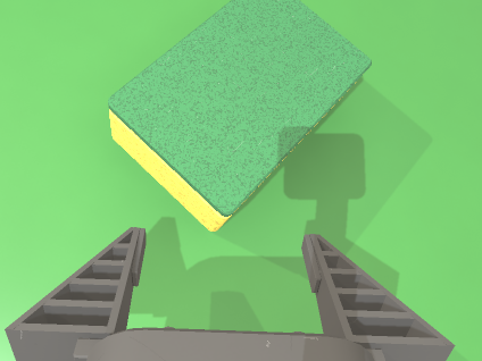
Q: For this image, determine the depth of the spot at pixel (200,312). Use cm. Roughly is fine. Don't use digits.
A: Nineteen centimetres.
Q: For this image, determine the depth of the sponge @ (234,99). Use cm. Roughly is fine. Don't use digits.
A: Nineteen centimetres.
Q: For this image, determine the depth of the spot at pixel (287,195). Use cm. Roughly is fine. Don't use digits.
A: Twenty-two centimetres.
Q: For this image, determine the depth of the spot at pixel (43,251). Use cm. Roughly is fine. Don't use digits.
A: Nineteen centimetres.
Q: For this image, determine the depth of the spot at pixel (112,210). Use cm. Roughly is fine. Don't use digits.
A: Twenty centimetres.
Q: For this image, determine the depth of the spot at pixel (75,232). Use cm. Roughly is fine. Don't use digits.
A: Nineteen centimetres.
